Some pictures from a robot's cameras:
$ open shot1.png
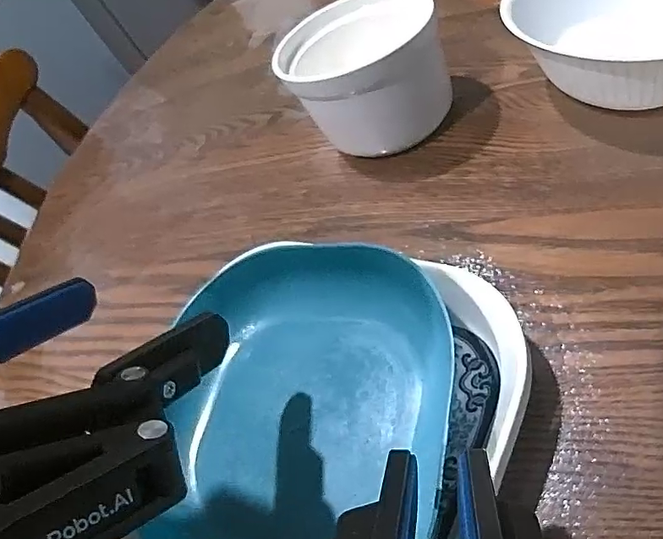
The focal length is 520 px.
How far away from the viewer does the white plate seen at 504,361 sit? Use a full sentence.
The estimated depth of the white plate seen at 504,361 from the camera is 0.149 m.

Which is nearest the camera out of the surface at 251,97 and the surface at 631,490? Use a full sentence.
Of the surface at 251,97 and the surface at 631,490, the lower depth value goes to the surface at 631,490.

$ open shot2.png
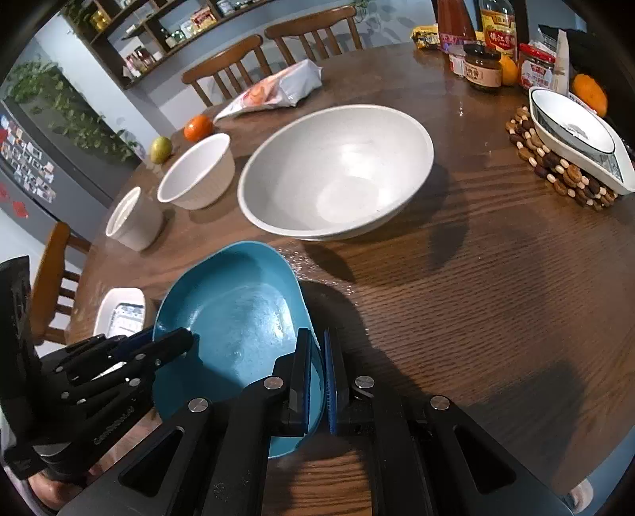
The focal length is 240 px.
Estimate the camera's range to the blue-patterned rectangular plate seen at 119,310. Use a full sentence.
The blue-patterned rectangular plate seen at 119,310 sits 0.246 m from the camera.

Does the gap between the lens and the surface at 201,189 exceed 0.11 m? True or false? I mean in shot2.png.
true

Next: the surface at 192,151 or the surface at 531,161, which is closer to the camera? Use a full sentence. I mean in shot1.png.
Between the surface at 192,151 and the surface at 531,161, the one closer to the camera is the surface at 531,161.

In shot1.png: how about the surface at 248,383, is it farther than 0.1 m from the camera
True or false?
true

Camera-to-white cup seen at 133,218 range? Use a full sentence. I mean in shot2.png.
The white cup seen at 133,218 lies at roughly 0.251 m from the camera.

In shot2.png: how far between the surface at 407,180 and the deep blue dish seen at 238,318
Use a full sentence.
The actual distance between the surface at 407,180 and the deep blue dish seen at 238,318 is close to 0.156 m.

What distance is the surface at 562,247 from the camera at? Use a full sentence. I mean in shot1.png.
Looking through the camera, the surface at 562,247 is about 0.192 m away.

